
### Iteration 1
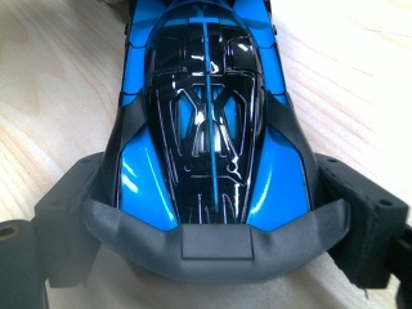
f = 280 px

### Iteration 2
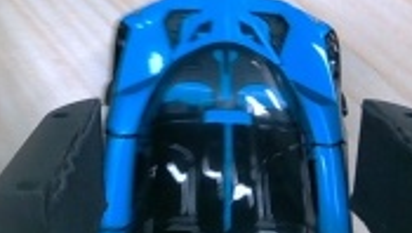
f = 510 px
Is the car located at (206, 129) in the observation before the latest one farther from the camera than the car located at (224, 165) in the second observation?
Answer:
Nope
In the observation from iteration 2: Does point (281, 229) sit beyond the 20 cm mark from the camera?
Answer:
Nope

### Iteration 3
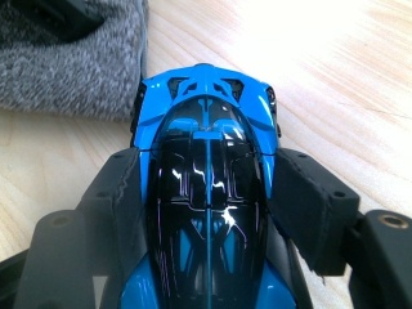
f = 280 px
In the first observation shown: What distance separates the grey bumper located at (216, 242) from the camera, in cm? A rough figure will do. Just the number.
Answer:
6
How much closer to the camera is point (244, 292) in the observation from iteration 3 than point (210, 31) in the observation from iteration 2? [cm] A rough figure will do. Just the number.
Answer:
8
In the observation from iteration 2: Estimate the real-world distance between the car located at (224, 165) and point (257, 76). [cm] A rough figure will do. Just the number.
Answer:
4
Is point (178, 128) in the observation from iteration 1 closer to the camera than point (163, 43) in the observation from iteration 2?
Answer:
Yep
